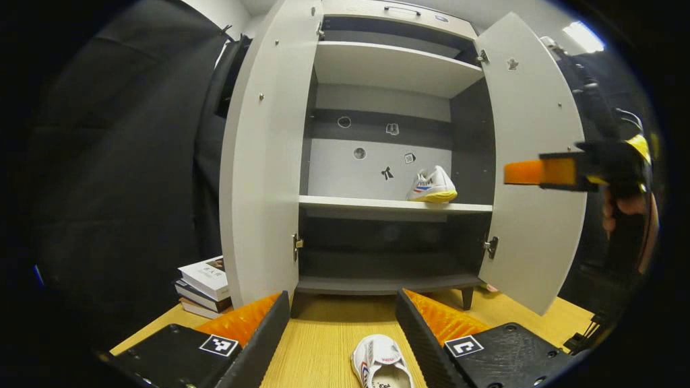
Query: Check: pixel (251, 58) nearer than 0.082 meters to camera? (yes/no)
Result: No.
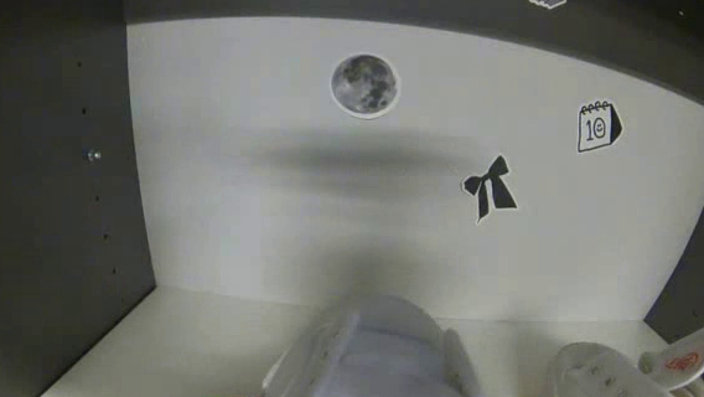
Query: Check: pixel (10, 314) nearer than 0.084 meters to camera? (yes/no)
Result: No.
